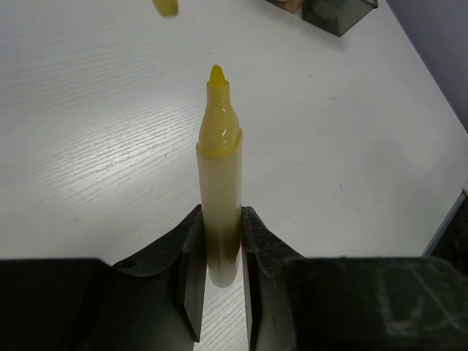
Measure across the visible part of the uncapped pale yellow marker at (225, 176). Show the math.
Physical span ~ 1.6 cm
Endpoints: (199, 176), (241, 176)
Span in pixels = 241 - 199 = 42 px
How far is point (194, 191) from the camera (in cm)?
25.5
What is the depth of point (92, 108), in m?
0.235
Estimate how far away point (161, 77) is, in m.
0.271
